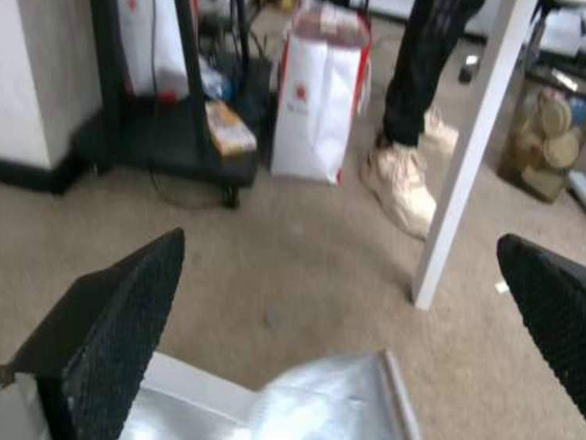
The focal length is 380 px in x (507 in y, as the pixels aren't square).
(1) How far is the spot at pixel <210, 91> from me, looking through this camera? Roughly is fine.
Solution: The range from the camera to the spot at pixel <210, 91> is 1.09 m.
(2) Which one's further back, the spot at pixel <285, 64> or the spot at pixel <29, 81>?
Solution: Comparing the spot at pixel <285, 64> with the spot at pixel <29, 81>, the object at greater depth is the spot at pixel <285, 64>.
(3) Estimate depth: the spot at pixel <146, 71>. Roughly is fine.
Solution: The distance between the camera and the spot at pixel <146, 71> comes out to 0.94 m.
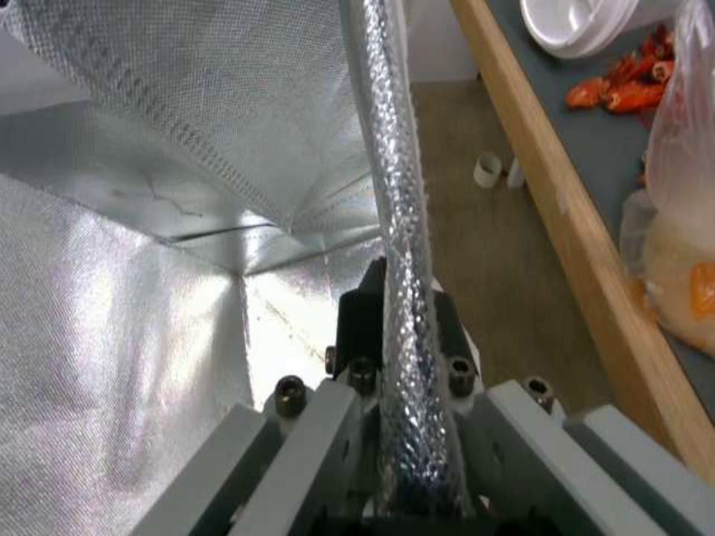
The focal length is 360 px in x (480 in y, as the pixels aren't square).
(4) How far is the spot at pixel <611, 99> from me, looking through this camera? Roughly is fine.
Solution: The range from the camera to the spot at pixel <611, 99> is 0.25 m.
(5) Which one's further back, the spot at pixel <495, 199> or the spot at pixel <591, 368>?
Solution: Comparing the spot at pixel <495, 199> with the spot at pixel <591, 368>, the object at greater depth is the spot at pixel <495, 199>.
(6) Estimate depth: the spot at pixel <635, 144>. Roughly is fine.
Solution: The distance between the camera and the spot at pixel <635, 144> comes out to 0.23 m.
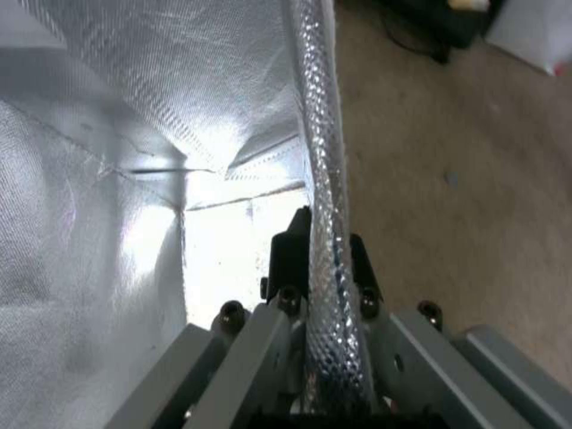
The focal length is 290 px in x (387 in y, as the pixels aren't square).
(7) How far is the spot at pixel <490, 41> from me, looking through this camera? Roughly is fine.
Solution: The range from the camera to the spot at pixel <490, 41> is 0.79 m.
(8) Which one's further back, the spot at pixel <506, 98> or the spot at pixel <391, 302>?
Solution: Comparing the spot at pixel <506, 98> with the spot at pixel <391, 302>, the object at greater depth is the spot at pixel <506, 98>.
(9) Estimate depth: the spot at pixel <482, 144>. Roughly is fine.
Solution: The distance between the camera and the spot at pixel <482, 144> comes out to 0.66 m.
